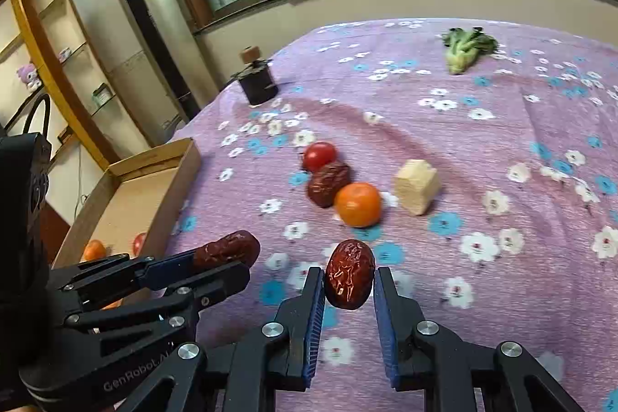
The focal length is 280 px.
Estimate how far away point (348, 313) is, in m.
0.167
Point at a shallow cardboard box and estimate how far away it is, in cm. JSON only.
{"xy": [140, 192], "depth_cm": 32.9}
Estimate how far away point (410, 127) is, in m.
0.271
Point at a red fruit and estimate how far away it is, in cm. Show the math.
Location: (320, 153)
Endpoints: (302, 164), (334, 146)
Span in pixels = sqrt((334 - 302)^2 + (164 - 146)^2) = 37 px
Physical span ≈ 3.3 cm
Distance = focal length * physical span / span in pixels = 280 * 3.3 / 37 = 25.0 cm
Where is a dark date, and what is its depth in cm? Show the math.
Location: (351, 267)
Endpoints: (343, 308), (354, 239)
Span in pixels = sqrt((354 - 343)^2 + (308 - 239)^2) = 70 px
Physical span ≈ 3.1 cm
Distance = focal length * physical span / span in pixels = 280 * 3.1 / 70 = 12.4 cm
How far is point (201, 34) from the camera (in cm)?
161.6
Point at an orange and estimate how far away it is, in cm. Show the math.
Location: (358, 203)
Endpoints: (334, 205), (381, 205)
Span in pixels = 381 - 334 = 47 px
Physical span ≈ 3.4 cm
Distance = focal length * physical span / span in pixels = 280 * 3.4 / 47 = 20.3 cm
